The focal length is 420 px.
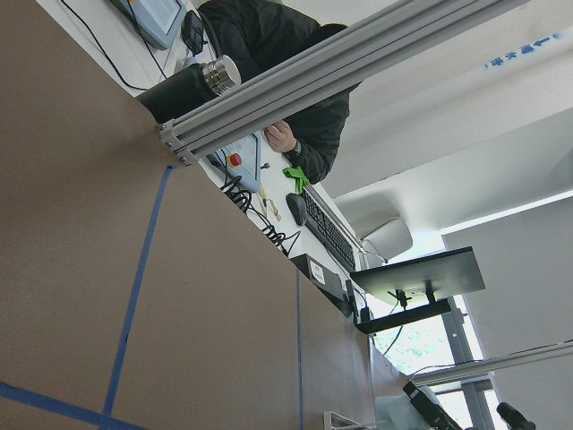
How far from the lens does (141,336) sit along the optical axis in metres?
0.456

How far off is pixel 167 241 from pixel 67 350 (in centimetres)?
20.2

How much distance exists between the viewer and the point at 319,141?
149.5 centimetres

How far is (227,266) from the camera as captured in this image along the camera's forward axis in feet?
2.165

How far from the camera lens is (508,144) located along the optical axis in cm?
226.7

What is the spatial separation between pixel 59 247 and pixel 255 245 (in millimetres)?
402

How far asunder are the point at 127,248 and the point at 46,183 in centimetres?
11.2

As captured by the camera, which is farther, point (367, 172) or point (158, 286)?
point (367, 172)

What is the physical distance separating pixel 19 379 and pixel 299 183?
113.0 cm

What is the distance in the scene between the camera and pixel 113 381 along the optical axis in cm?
40.5

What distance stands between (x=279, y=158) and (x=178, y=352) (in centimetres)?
94.1

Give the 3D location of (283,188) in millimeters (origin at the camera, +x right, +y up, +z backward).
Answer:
(-11, 90, -1290)

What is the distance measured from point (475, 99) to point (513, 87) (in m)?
0.198

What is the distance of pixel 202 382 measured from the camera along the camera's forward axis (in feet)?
1.699

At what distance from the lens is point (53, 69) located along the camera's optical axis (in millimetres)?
471

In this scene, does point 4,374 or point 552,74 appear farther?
point 552,74

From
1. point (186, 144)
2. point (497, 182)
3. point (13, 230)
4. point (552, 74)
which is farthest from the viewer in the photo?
point (497, 182)

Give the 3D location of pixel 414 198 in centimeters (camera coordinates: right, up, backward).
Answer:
(79.0, 11.8, -258.9)

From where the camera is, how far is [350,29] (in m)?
0.505

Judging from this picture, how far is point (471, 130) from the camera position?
2317 mm

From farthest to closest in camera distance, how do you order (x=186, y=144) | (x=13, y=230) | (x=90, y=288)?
(x=186, y=144), (x=90, y=288), (x=13, y=230)

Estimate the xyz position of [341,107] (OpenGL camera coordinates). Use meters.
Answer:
(0.192, 0.384, -1.462)

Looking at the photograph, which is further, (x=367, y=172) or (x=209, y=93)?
(x=367, y=172)
